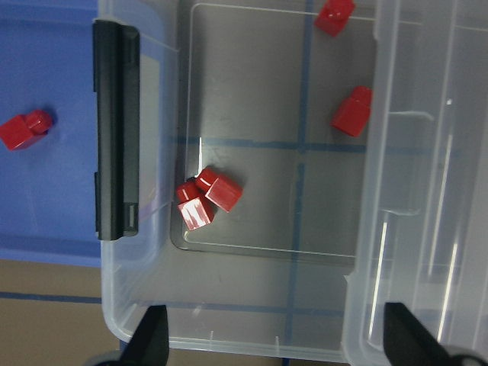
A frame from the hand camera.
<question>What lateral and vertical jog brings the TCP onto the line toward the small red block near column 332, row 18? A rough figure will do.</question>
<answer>3 inches right, then 8 inches up</answer>
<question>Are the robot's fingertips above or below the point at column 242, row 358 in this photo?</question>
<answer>above</answer>
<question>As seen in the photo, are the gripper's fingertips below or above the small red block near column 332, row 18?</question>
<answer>below</answer>
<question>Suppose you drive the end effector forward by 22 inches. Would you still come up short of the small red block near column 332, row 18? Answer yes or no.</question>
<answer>no</answer>
